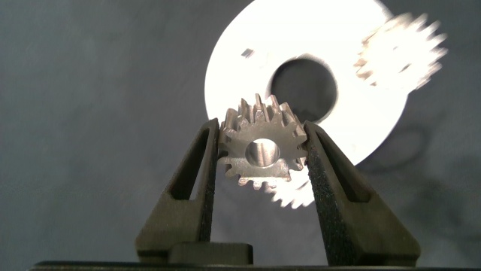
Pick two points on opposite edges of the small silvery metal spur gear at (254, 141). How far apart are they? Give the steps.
True size ~ 3.7 cm
Edges: (219, 141), (304, 141)
Apparent size = 304 - 219 = 85 px
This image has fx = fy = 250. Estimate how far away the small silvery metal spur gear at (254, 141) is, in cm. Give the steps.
Depth = focal length * true size / apparent size = 250 * 3.7 / 85 = 10.9 cm
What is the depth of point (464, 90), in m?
0.169
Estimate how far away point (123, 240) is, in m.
0.239
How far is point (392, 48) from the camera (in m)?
0.134
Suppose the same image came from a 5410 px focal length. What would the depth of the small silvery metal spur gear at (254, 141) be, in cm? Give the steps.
Depth = focal length * true size / apparent size = 5410 * 3.7 / 85 = 235.5 cm
